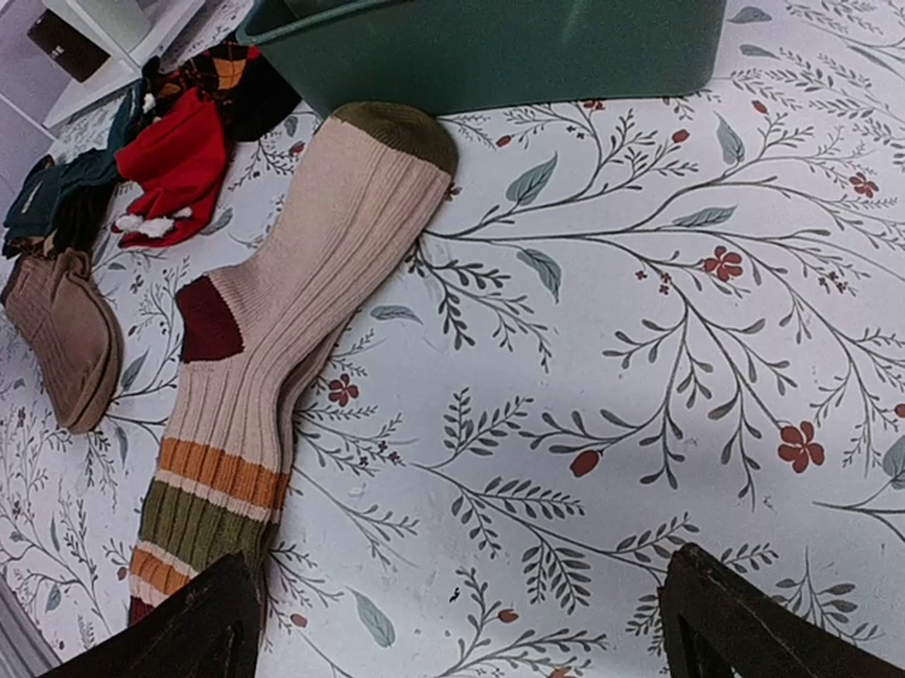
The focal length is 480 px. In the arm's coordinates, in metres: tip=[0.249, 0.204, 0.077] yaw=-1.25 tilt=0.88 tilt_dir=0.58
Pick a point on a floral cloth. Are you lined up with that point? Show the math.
Floral cloth: pixel (632, 352)
Where the gripper would land, going straight down: (519, 559)
Error right in the image ≈ 0.046 m
Error up in the image ≈ 0.070 m
Image right, in the arm's axes = (cos(yaw), sin(yaw)) = (cos(-1.25), sin(-1.25)) = (0.315, -0.949)
Image up, in the arm's axes = (-sin(yaw), cos(yaw)) = (0.949, 0.315)
Move = error right × image right + error up × image up = 0.046 × (0.315, -0.949) + 0.070 × (0.949, 0.315) = (0.081, -0.022) m
Target = tip + move = (0.249, 0.204) + (0.081, -0.022) = (0.330, 0.182) m
Distance to move = √(0.081² + (-0.022)²) = 0.084 m
Lined up (within 0.02 m)? 0.084 ≥ 0.02, so no
